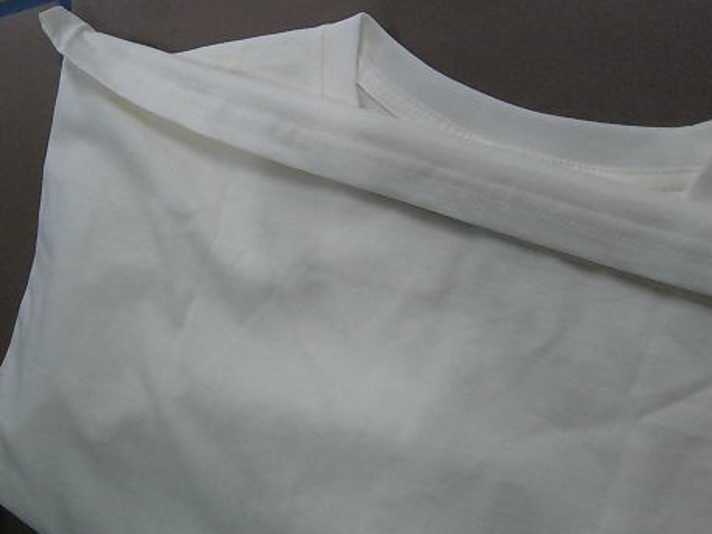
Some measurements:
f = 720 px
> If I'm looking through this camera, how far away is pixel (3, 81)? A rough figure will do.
43 cm
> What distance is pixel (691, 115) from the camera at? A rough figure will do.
29 cm
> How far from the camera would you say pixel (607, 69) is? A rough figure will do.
30 cm
